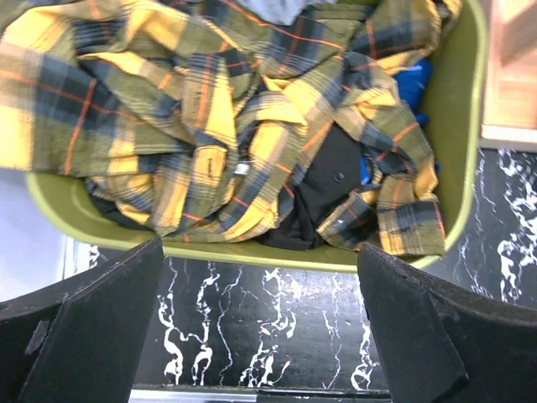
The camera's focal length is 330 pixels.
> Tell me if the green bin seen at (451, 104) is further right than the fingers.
yes
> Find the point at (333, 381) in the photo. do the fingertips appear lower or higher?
higher
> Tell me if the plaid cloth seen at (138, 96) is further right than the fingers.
no
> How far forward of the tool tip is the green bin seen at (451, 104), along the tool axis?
19.0 centimetres
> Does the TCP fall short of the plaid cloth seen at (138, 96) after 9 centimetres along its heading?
yes
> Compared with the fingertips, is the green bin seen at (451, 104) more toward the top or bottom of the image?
top
